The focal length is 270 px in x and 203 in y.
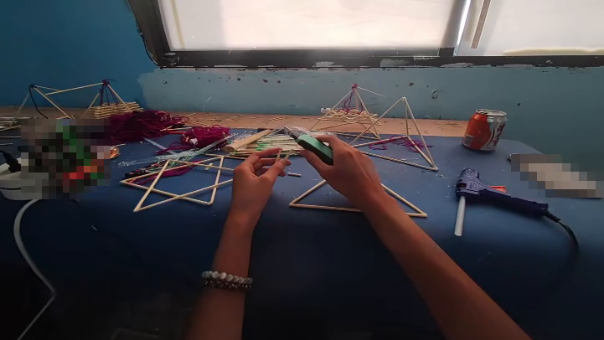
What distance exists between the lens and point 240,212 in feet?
1.182

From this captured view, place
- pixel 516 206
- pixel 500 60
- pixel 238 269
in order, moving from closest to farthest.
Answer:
pixel 238 269
pixel 516 206
pixel 500 60

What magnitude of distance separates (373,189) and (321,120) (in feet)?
1.343

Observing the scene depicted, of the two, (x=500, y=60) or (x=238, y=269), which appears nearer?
(x=238, y=269)

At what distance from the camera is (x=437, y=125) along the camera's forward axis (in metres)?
0.787

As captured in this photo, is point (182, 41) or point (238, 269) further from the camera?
point (182, 41)

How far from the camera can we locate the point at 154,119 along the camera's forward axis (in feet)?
2.370

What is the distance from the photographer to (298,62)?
806 mm

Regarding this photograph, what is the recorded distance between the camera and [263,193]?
1.232 feet

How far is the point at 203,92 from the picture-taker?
2.999ft

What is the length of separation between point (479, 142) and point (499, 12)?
0.528 metres

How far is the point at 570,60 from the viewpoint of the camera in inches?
28.92

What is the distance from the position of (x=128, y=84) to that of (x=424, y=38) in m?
1.094

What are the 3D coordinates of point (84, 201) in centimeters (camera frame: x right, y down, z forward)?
(-33.7, 6.3, 42.6)

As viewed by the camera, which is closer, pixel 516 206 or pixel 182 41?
pixel 516 206

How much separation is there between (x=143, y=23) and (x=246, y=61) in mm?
387

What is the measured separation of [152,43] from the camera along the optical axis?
2.632ft

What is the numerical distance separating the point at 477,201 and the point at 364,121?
356 millimetres

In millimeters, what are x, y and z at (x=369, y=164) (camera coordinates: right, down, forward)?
(97, -12, 397)

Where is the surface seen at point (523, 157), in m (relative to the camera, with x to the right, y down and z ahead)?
(0.465, -0.037, 0.582)

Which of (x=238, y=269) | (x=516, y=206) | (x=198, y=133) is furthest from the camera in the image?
(x=198, y=133)

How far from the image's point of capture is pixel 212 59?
2.738ft

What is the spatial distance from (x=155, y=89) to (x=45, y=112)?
349 mm
